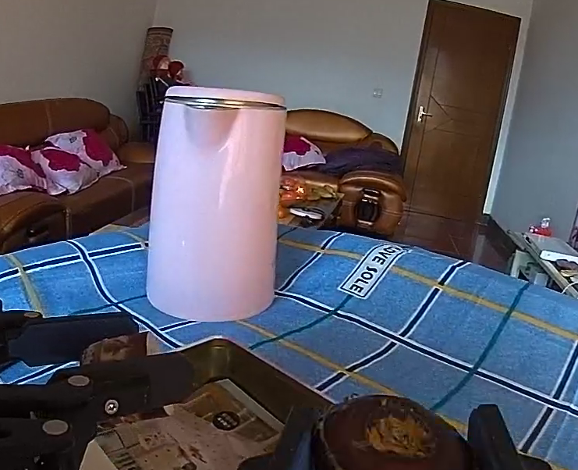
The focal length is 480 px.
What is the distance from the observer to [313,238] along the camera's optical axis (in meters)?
0.59

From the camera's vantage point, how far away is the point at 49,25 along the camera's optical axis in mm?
2977

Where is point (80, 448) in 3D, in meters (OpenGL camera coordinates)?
(-0.060, -0.055, -0.114)

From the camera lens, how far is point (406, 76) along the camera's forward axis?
414.1 centimetres

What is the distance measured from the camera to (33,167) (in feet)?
7.33

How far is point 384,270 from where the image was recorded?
1.669 feet

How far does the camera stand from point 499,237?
12.629 feet

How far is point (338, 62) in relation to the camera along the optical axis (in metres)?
4.17

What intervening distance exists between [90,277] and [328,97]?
4028mm

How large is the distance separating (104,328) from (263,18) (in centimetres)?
446.8

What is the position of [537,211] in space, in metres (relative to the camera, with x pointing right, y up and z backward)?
(1.749, 0.199, -3.098)

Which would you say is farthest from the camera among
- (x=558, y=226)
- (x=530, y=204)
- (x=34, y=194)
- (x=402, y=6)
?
(x=402, y=6)

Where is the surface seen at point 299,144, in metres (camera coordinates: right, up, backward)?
(0.064, 0.703, -3.687)

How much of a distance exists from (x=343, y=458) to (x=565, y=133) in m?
3.31

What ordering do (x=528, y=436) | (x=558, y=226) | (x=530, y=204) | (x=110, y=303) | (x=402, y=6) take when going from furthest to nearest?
(x=402, y=6) > (x=530, y=204) > (x=558, y=226) > (x=110, y=303) > (x=528, y=436)

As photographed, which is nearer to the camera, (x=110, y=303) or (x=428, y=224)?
(x=110, y=303)

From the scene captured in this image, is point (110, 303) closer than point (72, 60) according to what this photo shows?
Yes

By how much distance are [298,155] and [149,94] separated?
1.55 m

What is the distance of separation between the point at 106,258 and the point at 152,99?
3840mm

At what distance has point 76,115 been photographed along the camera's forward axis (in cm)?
311.8

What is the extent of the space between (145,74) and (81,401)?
14.946 feet

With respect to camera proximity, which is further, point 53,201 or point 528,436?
point 53,201

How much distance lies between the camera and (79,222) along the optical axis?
2.26 m
